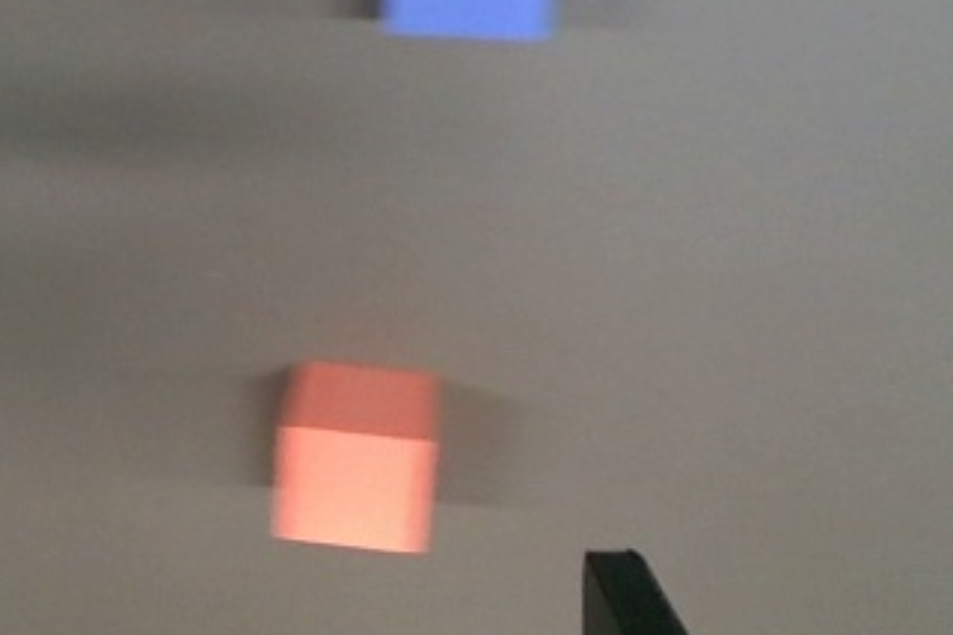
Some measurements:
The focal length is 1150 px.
Fingertips to the orange block: how far? Round it. Answer in a sentence. Answer: The gap is 14 inches.
